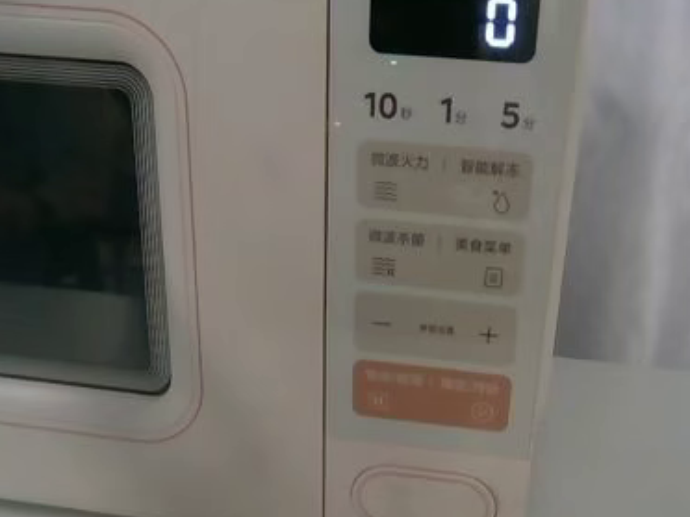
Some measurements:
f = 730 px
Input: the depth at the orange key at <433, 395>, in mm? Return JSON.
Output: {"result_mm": 270}
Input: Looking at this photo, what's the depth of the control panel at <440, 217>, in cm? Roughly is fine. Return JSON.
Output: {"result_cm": 25}
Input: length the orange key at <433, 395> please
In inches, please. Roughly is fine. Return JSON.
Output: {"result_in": 2}
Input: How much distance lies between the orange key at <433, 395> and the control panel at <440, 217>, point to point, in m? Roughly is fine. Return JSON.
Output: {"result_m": 0.07}
